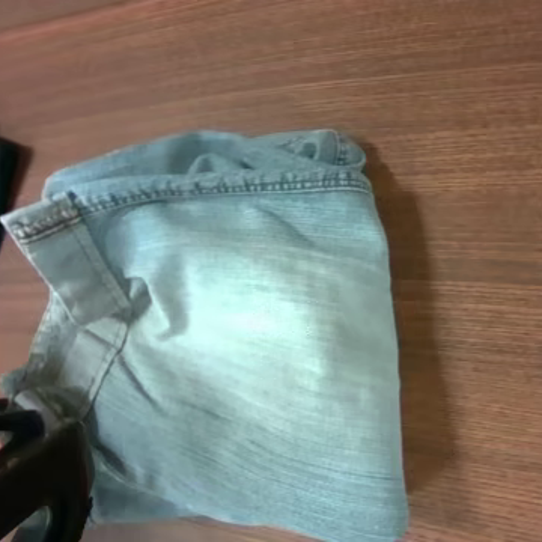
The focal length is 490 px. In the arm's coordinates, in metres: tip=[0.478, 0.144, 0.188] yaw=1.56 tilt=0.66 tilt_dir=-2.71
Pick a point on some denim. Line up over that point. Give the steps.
Denim: pixel (199, 240)
Going straight down, the gripper lands at: (445, 383)
Gap right in the image ~ -0.143 m
Gap up in the image ~ 0.084 m
Image right, in the arm's axes = (cos(yaw), sin(yaw)) = (cos(1.56), sin(1.56)) = (0.011, 1.000)
Image up, in the arm's axes = (-sin(yaw), cos(yaw)) = (-1.000, 0.011)
Move = gap right * image right + gap up * image up = -0.143 * (0.011, 1.000) + 0.084 * (-1.000, 0.011) = (-0.086, -0.142) m
Target = tip + move = (0.478, 0.144) + (-0.086, -0.142) = (0.392, 0.002) m
Distance to move = sqrt((-0.086)**2 + (-0.142)**2) = 0.166 m
Already lined up (within 0.02 m)? 0.166 >= 0.02, so no
